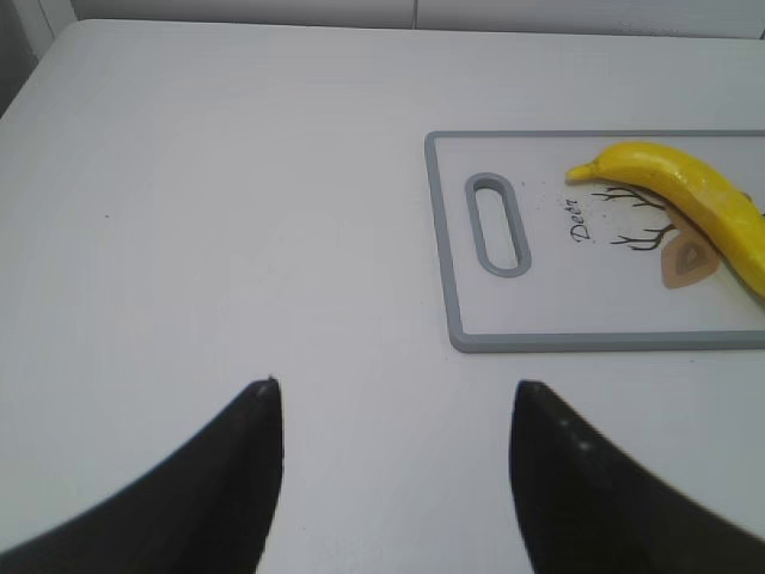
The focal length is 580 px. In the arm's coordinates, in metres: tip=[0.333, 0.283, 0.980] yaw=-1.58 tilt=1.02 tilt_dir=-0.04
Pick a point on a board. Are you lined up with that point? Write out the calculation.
Board: pixel (445, 257)
Going straight down, the gripper lands: below the image
Gap right in the image ≈ 0.053 m
Gap up in the image ≈ 0.231 m
Image right, in the arm's axes = (cos(yaw), sin(yaw)) = (cos(-1.58), sin(-1.58)) = (-0.009, -1.000)
Image up, in the arm's axes = (-sin(yaw), cos(yaw)) = (1.000, -0.009)
Move = gap right * image right + gap up * image up = 0.053 * (-0.009, -1.000) + 0.231 * (1.000, -0.009) = (0.231, -0.055) m
New position = tip + move = (0.333, 0.283) + (0.231, -0.055) = (0.564, 0.228) m
Distance to move = sqrt(0.231^2 + (-0.055)^2) = 0.237 m
Lined up (within 0.02 m)? 0.237 >= 0.02, so no
